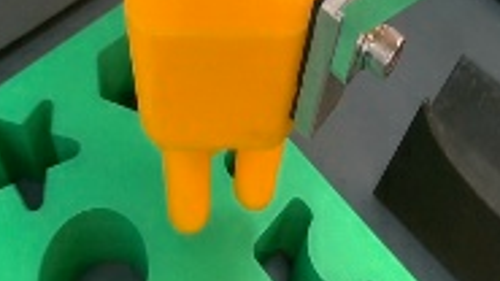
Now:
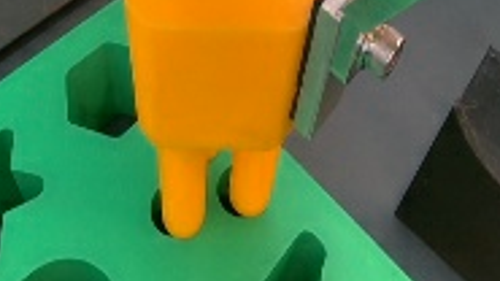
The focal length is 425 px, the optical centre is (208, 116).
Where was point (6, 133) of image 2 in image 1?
[47, 103]
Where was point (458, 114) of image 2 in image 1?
[426, 110]
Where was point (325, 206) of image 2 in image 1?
[314, 179]
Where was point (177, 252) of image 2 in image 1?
hidden
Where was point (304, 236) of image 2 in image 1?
[294, 201]
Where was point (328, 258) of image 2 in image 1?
[314, 220]
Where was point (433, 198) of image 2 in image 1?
[405, 180]
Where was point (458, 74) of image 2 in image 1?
[435, 77]
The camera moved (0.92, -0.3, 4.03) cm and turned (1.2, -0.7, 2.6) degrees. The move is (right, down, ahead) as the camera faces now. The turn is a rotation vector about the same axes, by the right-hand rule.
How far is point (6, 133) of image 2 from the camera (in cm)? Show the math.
Same point in image 1: (47, 103)
Lens distortion: small
Corrected for the turn = (47, 103) rotated by (-1.2, 0.7, -2.6) degrees = (53, 119)
Shift in x = 53 − 6 = 47 px
Pixels from centre = 53 − 208 = -155 px
Depth = (focal length × move right − pixels from centre × move ahead) ÷ shift = (425 × 0.92 − (-155) × 4.03) ÷ 47 = (391 − (-624.65)) ÷ 47 = 1015.65 ÷ 47 = 21.6 cm
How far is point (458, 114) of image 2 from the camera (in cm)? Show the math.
Same point in image 1: (426, 110)
Lens distortion: small
Corrected for the turn = (426, 110) rotated by (-1.2, 0.7, -2.6) degrees = (432, 109)
Shift in x = 432 − 458 = -26 px
Pixels from centre = 432 − 208 = 224 px
Depth = (focal length × move right − pixels from centre × move ahead) ÷ shift = (425 × 0.92 − 224 × 4.03) ÷ (-26) = (391 − 902.72) ÷ (-26) = -511.72 ÷ (-26) = 19.7 cm
